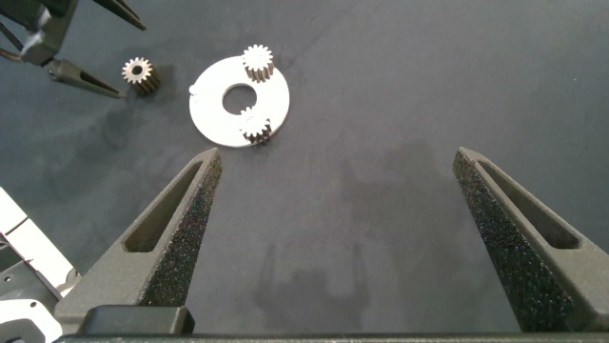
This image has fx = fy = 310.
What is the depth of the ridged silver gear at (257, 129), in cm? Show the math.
Real size ~ 3.7 cm
Opposite edges: (244, 121), (269, 136)
Size in the image = sqrt((269 - 244)**2 + (136 - 121)**2) = 29 px
Distance from the camera = focal length * real size / size in the image = 310 * 3.7 / 29 = 39.6 cm
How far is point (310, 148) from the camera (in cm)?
41.0
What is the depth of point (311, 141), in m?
0.413
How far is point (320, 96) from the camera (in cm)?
43.2
